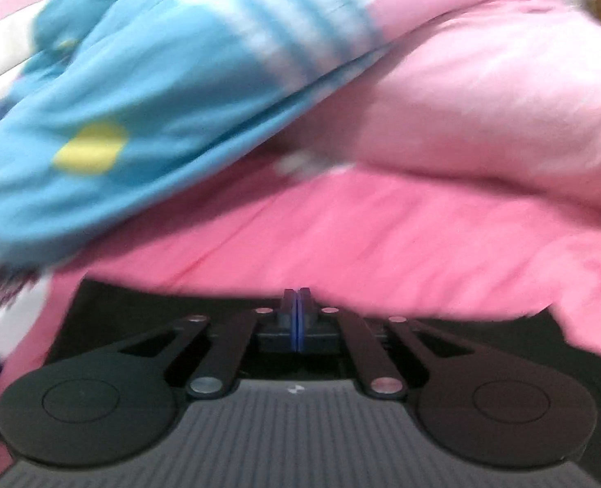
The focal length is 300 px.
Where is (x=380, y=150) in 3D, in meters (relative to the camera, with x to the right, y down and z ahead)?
(0.068, -0.077, 0.239)

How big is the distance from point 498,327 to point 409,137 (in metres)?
0.16

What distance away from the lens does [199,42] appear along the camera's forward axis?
16.5cm

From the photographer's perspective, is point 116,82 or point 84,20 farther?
point 84,20

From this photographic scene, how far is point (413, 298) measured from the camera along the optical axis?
18.1 centimetres

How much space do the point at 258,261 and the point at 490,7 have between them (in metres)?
0.31

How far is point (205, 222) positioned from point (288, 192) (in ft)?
0.25

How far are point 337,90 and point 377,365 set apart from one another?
20.9 cm

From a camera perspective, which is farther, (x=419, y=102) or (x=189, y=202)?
(x=189, y=202)

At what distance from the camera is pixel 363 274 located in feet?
0.65

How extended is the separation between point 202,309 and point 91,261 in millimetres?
141

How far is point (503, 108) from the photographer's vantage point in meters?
0.17

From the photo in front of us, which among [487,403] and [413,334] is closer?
[487,403]

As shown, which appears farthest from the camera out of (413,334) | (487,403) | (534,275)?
(534,275)

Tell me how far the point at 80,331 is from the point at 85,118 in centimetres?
16.9

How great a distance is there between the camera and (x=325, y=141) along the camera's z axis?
257mm

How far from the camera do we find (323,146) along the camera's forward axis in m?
0.26

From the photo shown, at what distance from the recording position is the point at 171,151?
0.653 ft

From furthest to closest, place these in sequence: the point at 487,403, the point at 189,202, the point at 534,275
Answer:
the point at 189,202 > the point at 534,275 > the point at 487,403

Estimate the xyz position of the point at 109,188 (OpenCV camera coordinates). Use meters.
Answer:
(-0.149, -0.041, 0.201)

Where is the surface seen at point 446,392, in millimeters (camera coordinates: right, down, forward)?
(31, 32, 53)

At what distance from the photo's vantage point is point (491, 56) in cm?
17.0

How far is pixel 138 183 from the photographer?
8.14 inches
